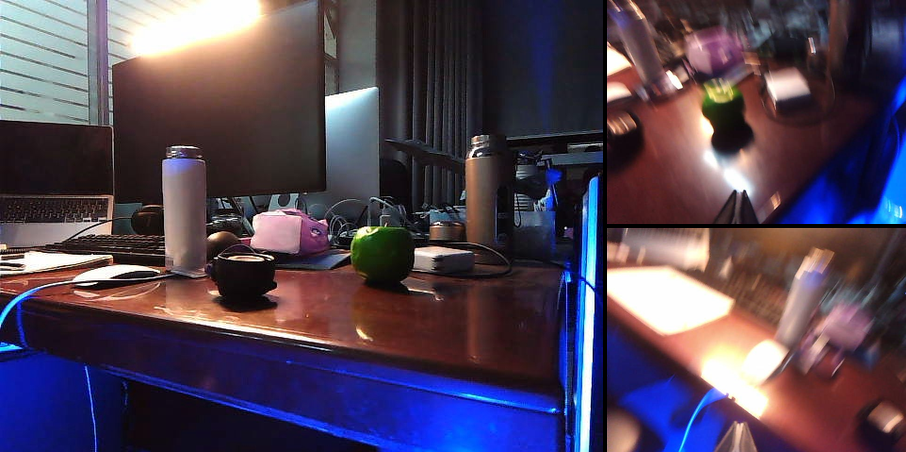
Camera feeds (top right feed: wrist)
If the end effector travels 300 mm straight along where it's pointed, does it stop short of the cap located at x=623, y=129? No
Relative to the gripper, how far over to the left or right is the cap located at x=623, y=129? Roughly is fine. Left 23 cm
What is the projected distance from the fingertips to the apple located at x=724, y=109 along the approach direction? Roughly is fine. 25 cm
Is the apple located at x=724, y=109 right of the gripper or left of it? Left
